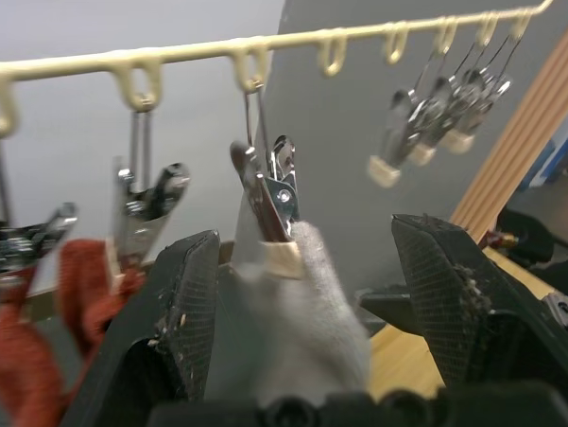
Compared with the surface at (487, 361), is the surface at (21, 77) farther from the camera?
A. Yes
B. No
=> A
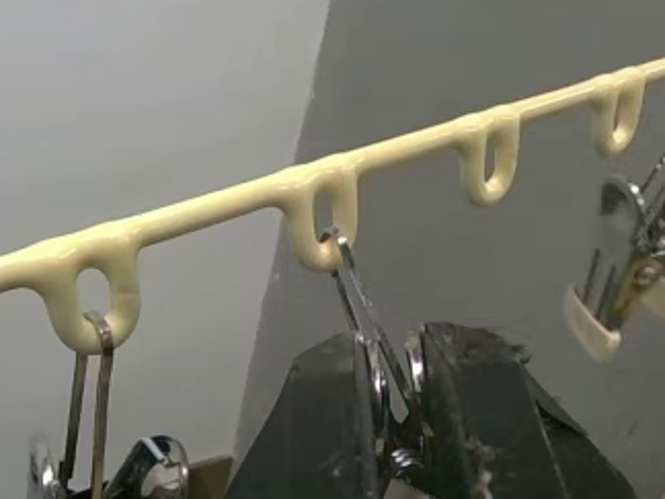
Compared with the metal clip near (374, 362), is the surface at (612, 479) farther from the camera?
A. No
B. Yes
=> A
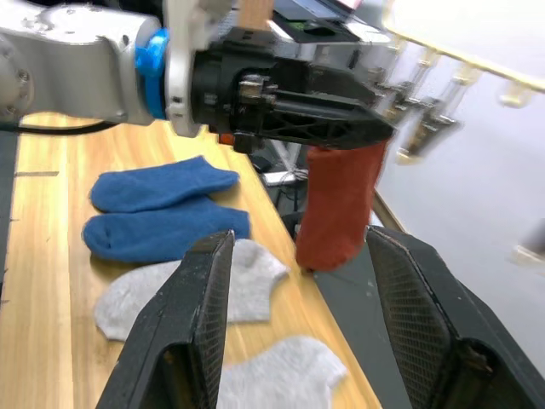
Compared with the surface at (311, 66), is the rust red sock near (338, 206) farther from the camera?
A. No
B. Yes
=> B
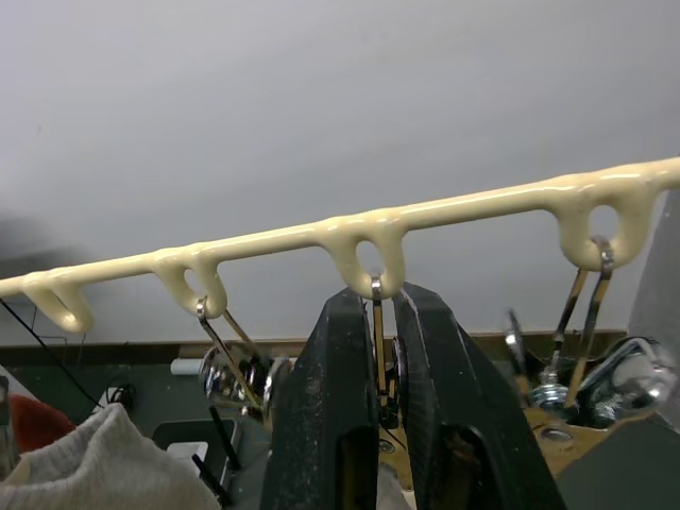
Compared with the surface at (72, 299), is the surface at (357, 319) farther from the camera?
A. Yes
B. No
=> B
